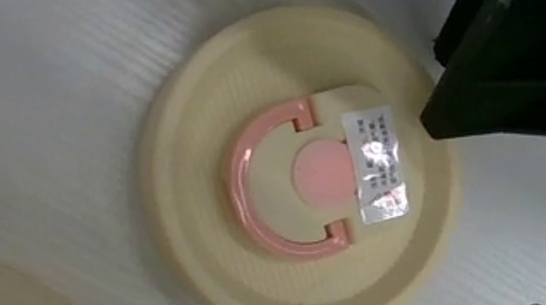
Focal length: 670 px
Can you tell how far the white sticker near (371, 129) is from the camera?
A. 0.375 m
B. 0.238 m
B. 0.238 m
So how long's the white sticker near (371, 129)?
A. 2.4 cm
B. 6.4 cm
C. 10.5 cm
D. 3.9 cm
D. 3.9 cm
